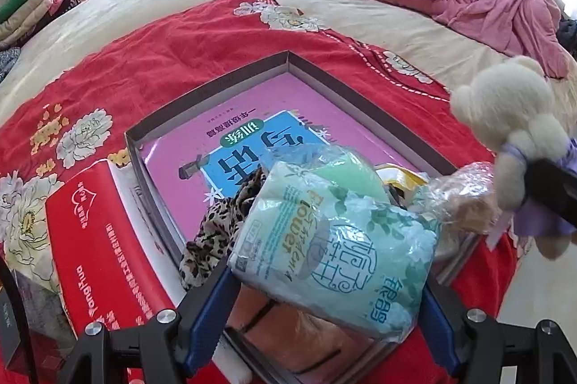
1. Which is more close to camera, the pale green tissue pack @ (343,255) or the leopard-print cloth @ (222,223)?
the pale green tissue pack
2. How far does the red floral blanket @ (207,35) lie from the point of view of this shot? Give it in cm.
36.7 centimetres
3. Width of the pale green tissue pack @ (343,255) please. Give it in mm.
49 millimetres
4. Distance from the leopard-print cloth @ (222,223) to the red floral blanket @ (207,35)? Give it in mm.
364 millimetres
